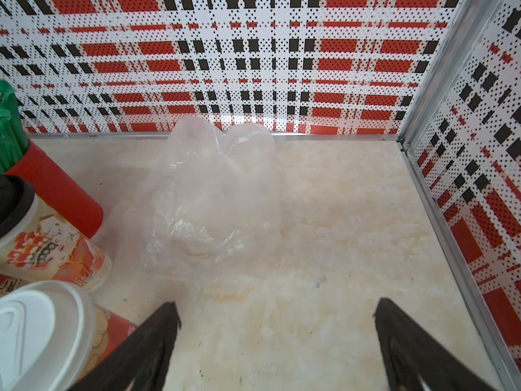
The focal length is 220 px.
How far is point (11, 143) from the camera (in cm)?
25.9
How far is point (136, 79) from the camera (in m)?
0.490
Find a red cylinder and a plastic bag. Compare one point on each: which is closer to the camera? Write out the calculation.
Red cylinder: pixel (60, 192), depth: about 32.7 cm
Plastic bag: pixel (210, 217), depth: about 40.3 cm
Comparison: 32.7 < 40.3
Closer: red cylinder
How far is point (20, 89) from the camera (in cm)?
50.9
